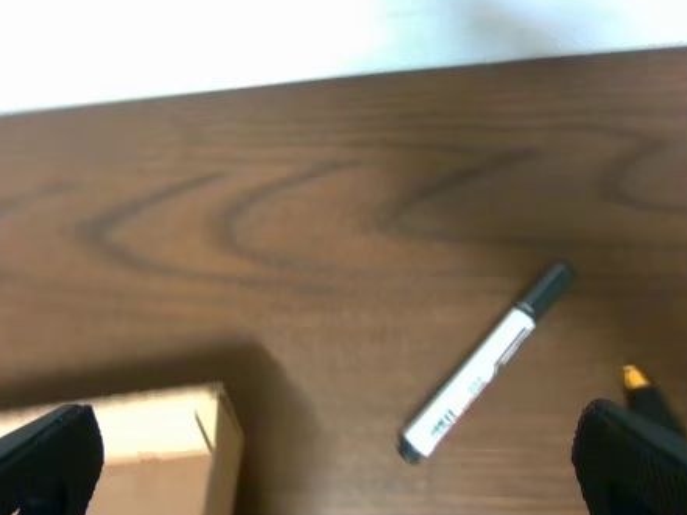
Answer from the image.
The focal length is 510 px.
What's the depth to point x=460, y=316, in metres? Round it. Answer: 0.29
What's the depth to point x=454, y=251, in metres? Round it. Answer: 0.30
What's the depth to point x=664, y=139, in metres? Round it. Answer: 0.31
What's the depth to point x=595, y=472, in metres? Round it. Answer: 0.09
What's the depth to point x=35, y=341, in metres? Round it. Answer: 0.32
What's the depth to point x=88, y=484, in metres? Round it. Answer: 0.09
